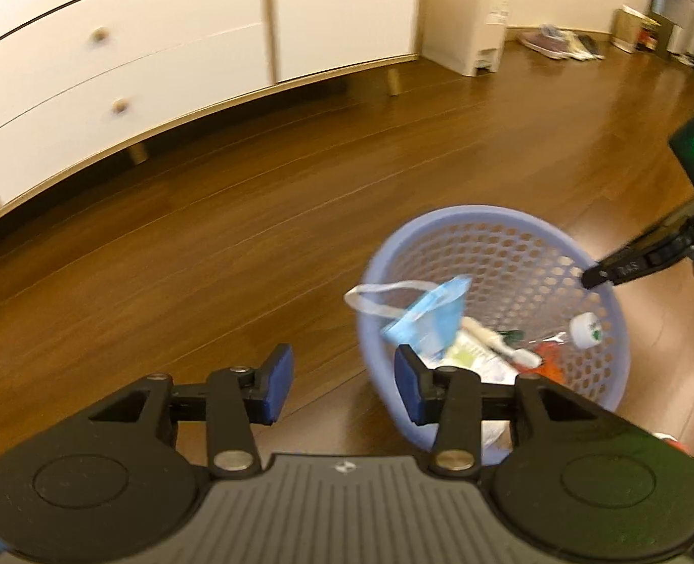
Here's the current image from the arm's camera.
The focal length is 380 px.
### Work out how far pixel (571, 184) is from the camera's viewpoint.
0.709 m

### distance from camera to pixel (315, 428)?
0.417 m

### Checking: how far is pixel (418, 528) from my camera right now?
0.046 m

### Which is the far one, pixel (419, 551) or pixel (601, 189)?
Pixel (601, 189)

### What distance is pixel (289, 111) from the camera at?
0.842 m

